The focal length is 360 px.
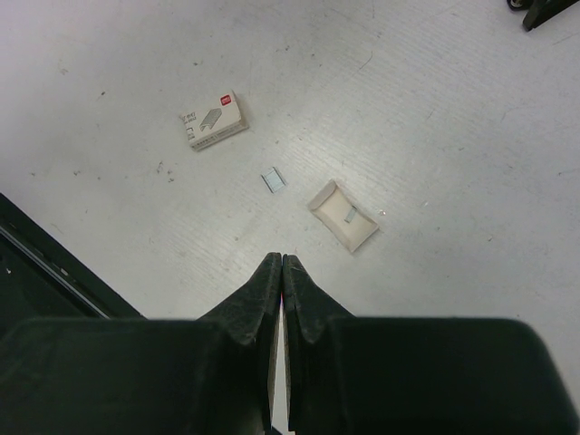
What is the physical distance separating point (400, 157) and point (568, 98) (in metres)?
0.127

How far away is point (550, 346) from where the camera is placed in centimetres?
25.3

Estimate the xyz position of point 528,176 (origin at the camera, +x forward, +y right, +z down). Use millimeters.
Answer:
(263, 179, -30)

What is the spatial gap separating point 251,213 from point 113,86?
0.186 metres

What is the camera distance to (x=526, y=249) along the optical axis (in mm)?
260

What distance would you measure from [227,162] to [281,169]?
0.158ft

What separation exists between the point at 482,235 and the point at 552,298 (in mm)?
65

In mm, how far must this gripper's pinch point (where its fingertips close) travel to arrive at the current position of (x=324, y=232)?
145

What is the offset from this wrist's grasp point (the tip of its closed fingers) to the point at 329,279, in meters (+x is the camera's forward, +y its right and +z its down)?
(0.137, 0.036, 0.032)

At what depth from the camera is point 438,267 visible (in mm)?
271

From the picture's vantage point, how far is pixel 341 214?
287mm

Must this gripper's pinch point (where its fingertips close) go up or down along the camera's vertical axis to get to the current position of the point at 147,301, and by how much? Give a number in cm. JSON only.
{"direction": "down", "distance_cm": 5.7}

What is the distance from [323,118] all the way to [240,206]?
10.1 cm

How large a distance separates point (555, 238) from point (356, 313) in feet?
0.509

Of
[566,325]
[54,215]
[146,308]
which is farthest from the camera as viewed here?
[54,215]

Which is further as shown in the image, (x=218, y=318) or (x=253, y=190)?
(x=253, y=190)

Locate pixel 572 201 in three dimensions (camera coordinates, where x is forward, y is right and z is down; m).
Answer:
(0.256, 0.206, -0.011)

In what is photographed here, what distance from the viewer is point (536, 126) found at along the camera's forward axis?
26.4 cm

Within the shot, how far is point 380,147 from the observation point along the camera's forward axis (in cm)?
28.6

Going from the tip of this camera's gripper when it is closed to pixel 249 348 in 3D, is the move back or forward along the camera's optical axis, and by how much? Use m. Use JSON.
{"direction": "back", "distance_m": 0.105}

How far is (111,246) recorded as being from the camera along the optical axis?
0.328 m

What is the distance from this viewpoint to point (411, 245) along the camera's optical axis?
0.906ft

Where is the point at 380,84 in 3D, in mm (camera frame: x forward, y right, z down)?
(289, 75, -107)

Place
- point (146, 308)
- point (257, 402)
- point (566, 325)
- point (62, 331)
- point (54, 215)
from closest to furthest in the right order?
point (62, 331) → point (257, 402) → point (566, 325) → point (146, 308) → point (54, 215)

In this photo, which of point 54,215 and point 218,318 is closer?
point 218,318

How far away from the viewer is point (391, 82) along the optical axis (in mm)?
287
